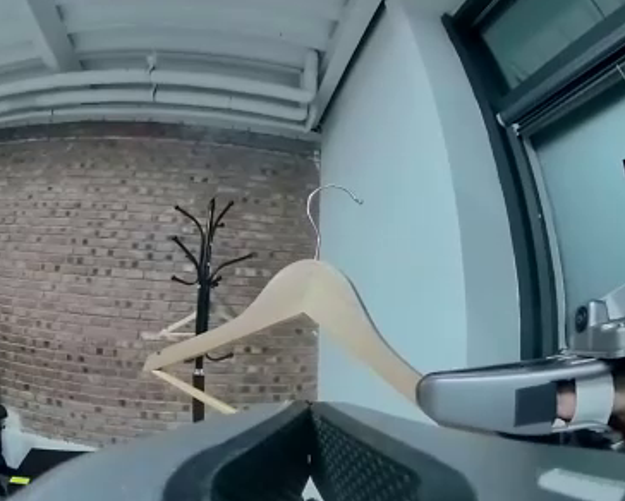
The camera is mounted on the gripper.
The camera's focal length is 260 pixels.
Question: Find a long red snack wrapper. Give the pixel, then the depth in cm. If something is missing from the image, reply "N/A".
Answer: N/A

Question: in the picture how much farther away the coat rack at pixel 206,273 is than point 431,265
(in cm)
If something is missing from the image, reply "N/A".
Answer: 31.4 centimetres

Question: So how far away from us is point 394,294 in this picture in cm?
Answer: 86.2 centimetres

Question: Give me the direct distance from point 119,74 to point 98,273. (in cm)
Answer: 115.0 centimetres

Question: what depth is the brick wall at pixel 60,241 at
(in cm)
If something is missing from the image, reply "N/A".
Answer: 118.9 centimetres

